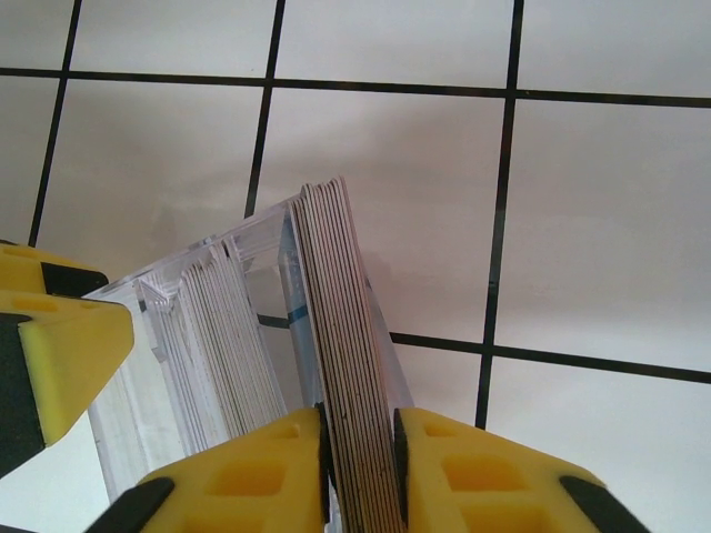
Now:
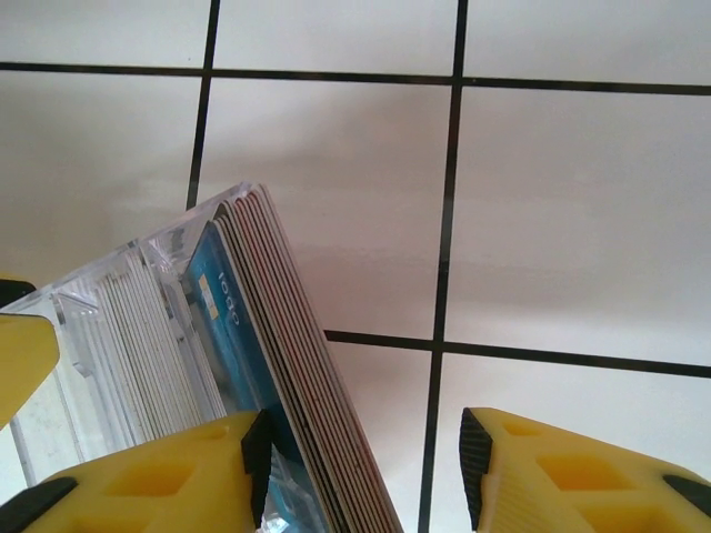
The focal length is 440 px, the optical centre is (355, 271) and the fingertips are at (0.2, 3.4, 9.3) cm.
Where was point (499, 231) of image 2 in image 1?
[548, 241]
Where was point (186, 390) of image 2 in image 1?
[264, 377]
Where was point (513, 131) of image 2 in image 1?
[564, 143]
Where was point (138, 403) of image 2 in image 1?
[220, 387]
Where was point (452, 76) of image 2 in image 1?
[506, 88]
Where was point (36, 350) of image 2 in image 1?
[113, 336]
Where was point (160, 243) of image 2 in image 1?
[239, 237]
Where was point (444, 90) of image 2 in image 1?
[498, 102]
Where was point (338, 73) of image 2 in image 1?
[396, 85]
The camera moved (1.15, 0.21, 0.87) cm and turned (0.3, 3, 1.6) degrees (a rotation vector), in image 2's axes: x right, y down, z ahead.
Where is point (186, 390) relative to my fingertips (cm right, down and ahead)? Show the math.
In image 1: (264, 377)
Lens distortion: small
Corrected for the turn = (264, 377) rotated by (-0.3, -3, -1.6) degrees = (243, 384)
Parallax in x = 243 - 186 = 57 px
Pixels from centre = 243 - 355 = -112 px
Depth = (focal length × move right - pixels from centre × move ahead) / parallax = (440 × 1.15 - (-112) × 0.87) / 57 = (506 - (-97.44)) / 57 = 603.44 / 57 = 10.6 cm
Right of the camera = (x - centre x) × depth / focal length = (186 - 355) × 10.6 / 440 = -4.1 cm
Down from the camera = (y - centre y) × depth / focal length = (390 - 271) × 10.6 / 440 = 2.9 cm
From the fingertips = (right, down, depth) - fingertips = (-4.1, 2.9, 10.6) - (0.2, 3.4, 9.3) = (-4.3, -0.5, 1.3) cm
Between the fingers? maybe
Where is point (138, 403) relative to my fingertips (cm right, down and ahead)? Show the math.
In image 1: (220, 387)
Lens distortion: small
Corrected for the turn = (220, 387) rotated by (-0.3, -3, -1.6) degrees = (198, 396)
Parallax in x = 198 - 138 = 60 px
Pixels from centre = 198 - 355 = -157 px
Depth = (focal length × move right - pixels from centre × move ahead) / parallax = (440 × 1.15 - (-157) × 0.87) / 60 = (506 - (-136.59)) / 60 = 642.59 / 60 = 10.7 cm
Right of the camera = (x - centre x) × depth / focal length = (138 - 355) × 10.7 / 440 = -5.3 cm
Down from the camera = (y - centre y) × depth / focal length = (403 - 271) × 10.7 / 440 = 3.2 cm
From the fingertips = (right, down, depth) - fingertips = (-5.3, 3.2, 10.7) - (0.2, 3.4, 9.3) = (-5.5, -0.2, 1.4) cm
Between the fingers? no
